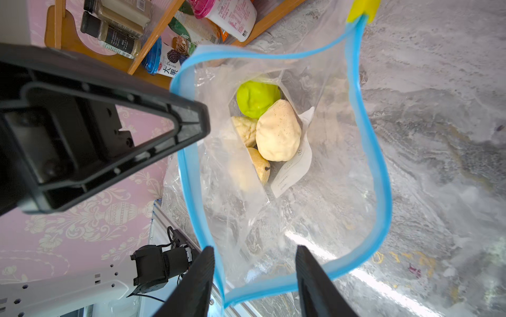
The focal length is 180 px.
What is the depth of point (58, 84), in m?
0.070
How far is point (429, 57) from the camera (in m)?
0.199
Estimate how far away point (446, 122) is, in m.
0.187
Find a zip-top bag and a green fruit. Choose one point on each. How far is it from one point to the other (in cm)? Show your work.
Zip-top bag: at (328, 192), depth ≈ 26.4 cm
Green fruit: at (256, 98), depth ≈ 28.7 cm
Gap in the image plane ≈ 17.3 cm
Depth gap = 28.7 − 26.4 = 2.3 cm
Straight-line distance = √(gap in the image plane² + depth gap²) = √(17.3² + 2.3²) = 17.5 cm
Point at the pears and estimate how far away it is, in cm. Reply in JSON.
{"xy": [278, 131], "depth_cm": 25.5}
